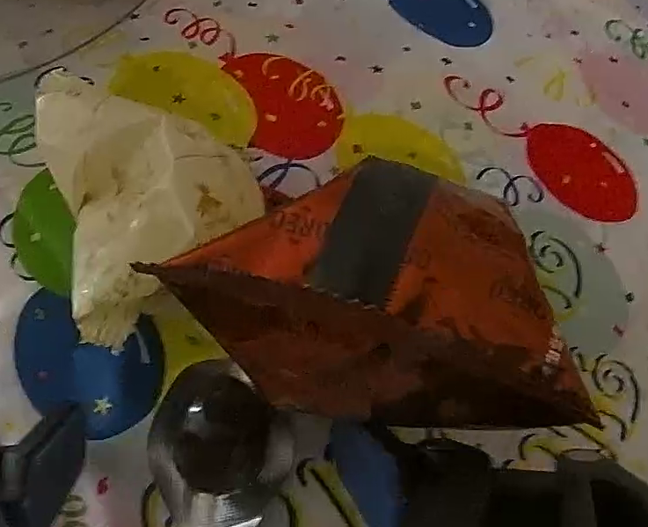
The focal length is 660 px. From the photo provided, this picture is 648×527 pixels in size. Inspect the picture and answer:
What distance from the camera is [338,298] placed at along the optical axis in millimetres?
110

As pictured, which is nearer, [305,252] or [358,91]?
[305,252]

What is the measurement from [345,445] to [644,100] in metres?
0.206

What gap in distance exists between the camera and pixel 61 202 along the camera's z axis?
192mm

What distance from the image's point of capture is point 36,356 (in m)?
0.167

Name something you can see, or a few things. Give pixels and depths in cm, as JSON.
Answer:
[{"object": "small dark round wrapped candy", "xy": [217, 450], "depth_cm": 14.2}, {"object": "cream wrapper", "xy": [138, 190], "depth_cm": 14.5}, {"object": "red-orange foil snack bag", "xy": [391, 313], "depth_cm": 10.8}]

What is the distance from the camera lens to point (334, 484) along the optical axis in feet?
0.526

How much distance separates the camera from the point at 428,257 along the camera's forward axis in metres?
0.116

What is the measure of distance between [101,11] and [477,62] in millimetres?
147

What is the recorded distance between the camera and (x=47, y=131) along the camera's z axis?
15.3 centimetres

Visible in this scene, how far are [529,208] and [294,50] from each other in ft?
0.334

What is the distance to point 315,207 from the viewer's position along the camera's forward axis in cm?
12.5

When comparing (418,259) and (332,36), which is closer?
(418,259)

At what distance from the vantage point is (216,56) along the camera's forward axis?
230mm

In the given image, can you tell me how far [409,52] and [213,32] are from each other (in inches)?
2.94

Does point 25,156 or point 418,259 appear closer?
point 418,259

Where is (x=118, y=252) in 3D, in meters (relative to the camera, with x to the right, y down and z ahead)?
(-0.044, -0.002, 0.139)

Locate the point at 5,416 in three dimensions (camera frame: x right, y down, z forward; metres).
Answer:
(-0.083, 0.041, 0.157)
